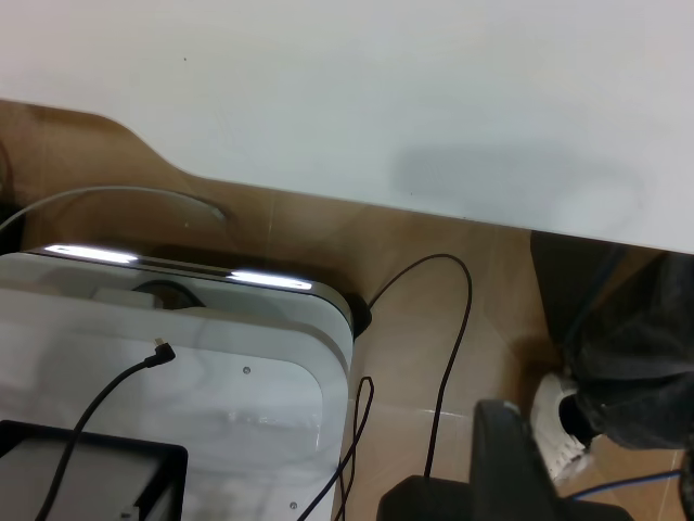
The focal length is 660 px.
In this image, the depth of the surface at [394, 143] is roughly 38 centimetres.
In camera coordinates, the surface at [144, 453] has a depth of 68 centimetres.
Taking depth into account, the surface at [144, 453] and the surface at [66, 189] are 80 centimetres apart.
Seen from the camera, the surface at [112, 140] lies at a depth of 129 centimetres.
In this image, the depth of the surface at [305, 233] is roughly 132 centimetres.
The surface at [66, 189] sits 132 centimetres from the camera.
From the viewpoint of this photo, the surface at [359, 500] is 144 centimetres away.
